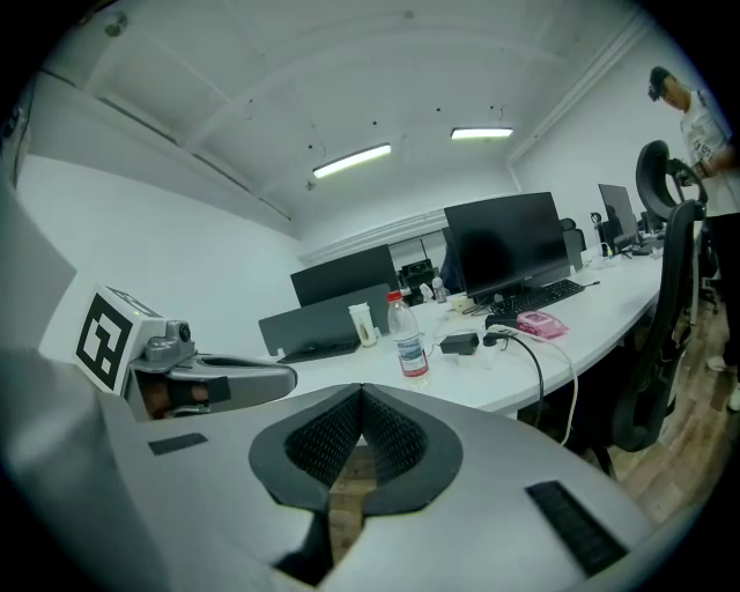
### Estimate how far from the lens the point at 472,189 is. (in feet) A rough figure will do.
10

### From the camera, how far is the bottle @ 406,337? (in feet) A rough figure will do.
1

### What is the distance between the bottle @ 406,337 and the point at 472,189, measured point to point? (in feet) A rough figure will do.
13

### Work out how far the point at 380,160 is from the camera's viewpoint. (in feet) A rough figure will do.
9

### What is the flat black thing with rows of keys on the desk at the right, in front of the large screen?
It is a computer keyboard.

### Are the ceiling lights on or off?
They are on.

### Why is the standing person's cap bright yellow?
It isn't yellow; the cap is dark.

